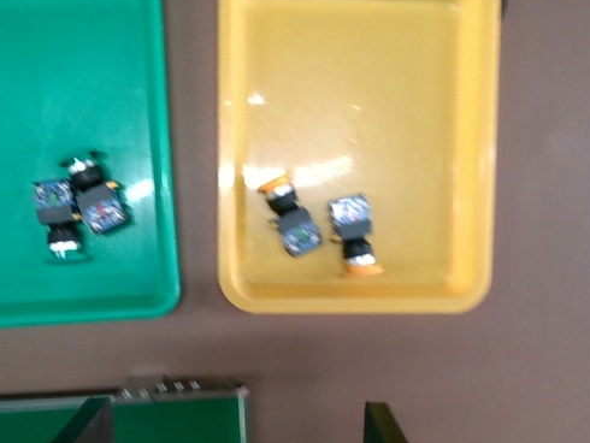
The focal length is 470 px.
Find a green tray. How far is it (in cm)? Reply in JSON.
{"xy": [27, 64], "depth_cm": 45.1}
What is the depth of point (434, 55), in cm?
46.7
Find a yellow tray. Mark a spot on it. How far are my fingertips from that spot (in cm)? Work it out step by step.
Where the fingertips would meet: at (242, 416), depth ≈ 16.4 cm
Yellow tray: at (359, 63), depth ≈ 46.5 cm
Forward = object depth - fingertip depth = 46.5 - 16.4 = 30.1 cm
Right of the fingertips ≈ 9.7 cm
Down from the fingertips ≈ -24.3 cm
Total distance = √(forward² + right² + down²) = √(30.1² + 9.7² + (-24.3)²) = 39.9 cm
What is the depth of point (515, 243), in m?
0.484
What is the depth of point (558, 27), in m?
0.474
